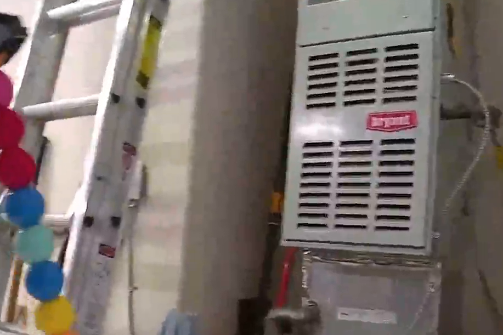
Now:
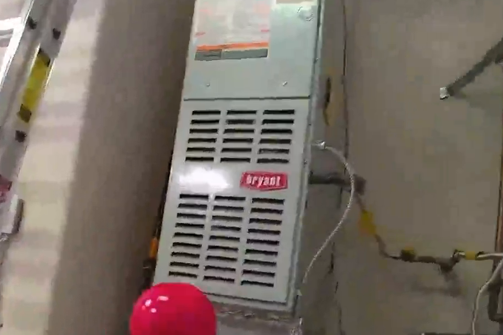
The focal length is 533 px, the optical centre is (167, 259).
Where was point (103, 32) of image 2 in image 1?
out of view
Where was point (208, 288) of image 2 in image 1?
[339, 236]
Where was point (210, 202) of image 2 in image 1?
[336, 148]
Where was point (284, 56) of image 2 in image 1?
out of view
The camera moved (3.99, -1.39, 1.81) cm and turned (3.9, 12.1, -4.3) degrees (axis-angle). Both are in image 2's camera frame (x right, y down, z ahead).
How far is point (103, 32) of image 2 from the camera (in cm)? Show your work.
Same point in image 1: out of view, so can't triangulate
Depth by eye ≈ 153.1 cm
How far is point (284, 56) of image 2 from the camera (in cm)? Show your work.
Same point in image 1: out of view, so can't triangulate
Depth by eye ≈ 130.9 cm
